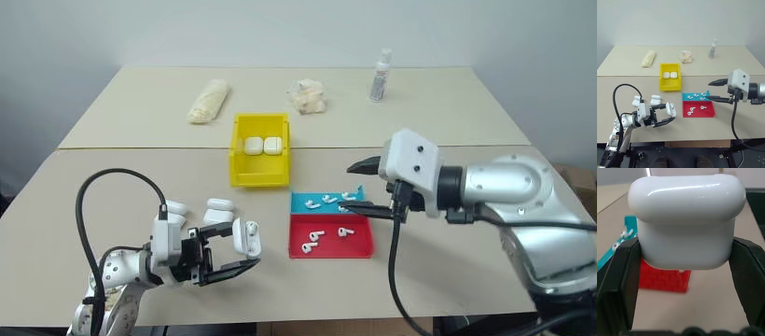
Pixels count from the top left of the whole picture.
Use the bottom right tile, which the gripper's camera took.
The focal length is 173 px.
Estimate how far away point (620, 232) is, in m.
0.339
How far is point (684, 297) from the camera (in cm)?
17.6
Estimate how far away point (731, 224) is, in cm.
8.1
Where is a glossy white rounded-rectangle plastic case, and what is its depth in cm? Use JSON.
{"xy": [687, 221], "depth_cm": 7.4}
